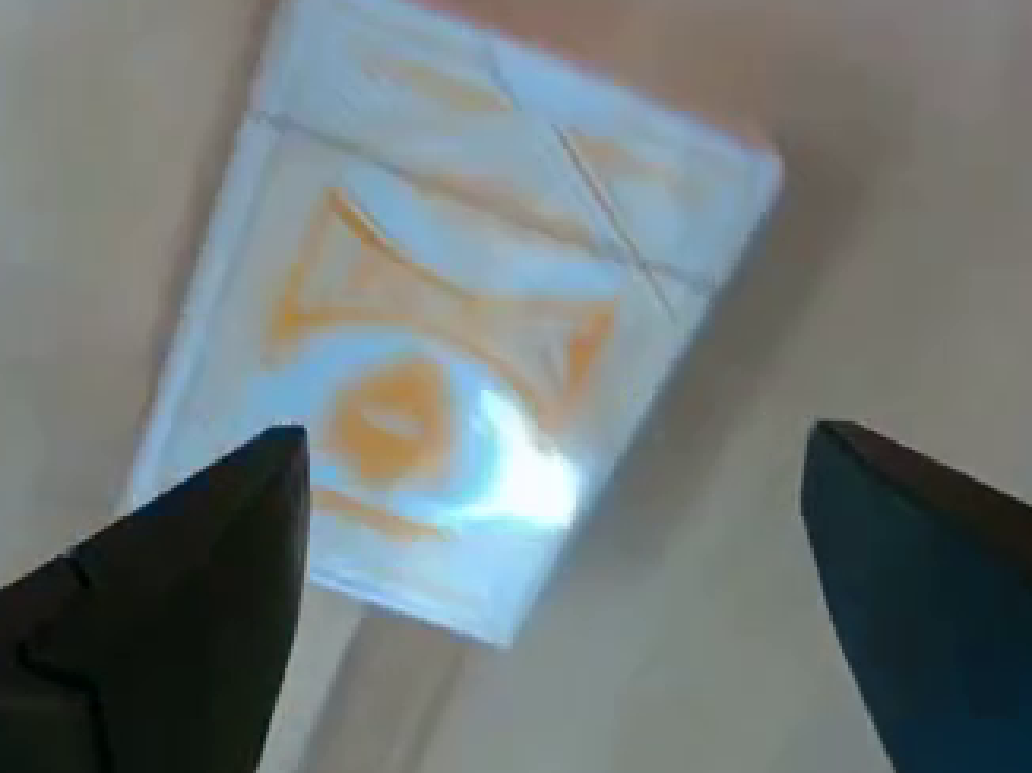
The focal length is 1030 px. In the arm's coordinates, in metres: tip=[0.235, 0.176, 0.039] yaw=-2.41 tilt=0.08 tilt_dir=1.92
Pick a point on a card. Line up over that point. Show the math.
Card: at (460, 305)
Spot straight below the gripper: (552, 313)
Gap right in the image ≈ -0.013 m
Gap up in the image ≈ 0.001 m
Image right, in the arm's axes = (cos(yaw), sin(yaw)) = (cos(-2.41), sin(-2.41)) = (-0.744, -0.668)
Image up, in the arm's axes = (-sin(yaw), cos(yaw)) = (0.668, -0.744)
Move = gap right · image right + gap up · image up = -0.013 · (-0.744, -0.668) + 0.001 · (0.668, -0.744) = (0.010, 0.008) m
Target = tip + move = (0.235, 0.176) + (0.010, 0.008) = (0.245, 0.184) m
Length of the move = √(0.010² + 0.008²) = 0.013 m
Lined up already (within 0.02 m)? 0.013 < 0.02, so yes
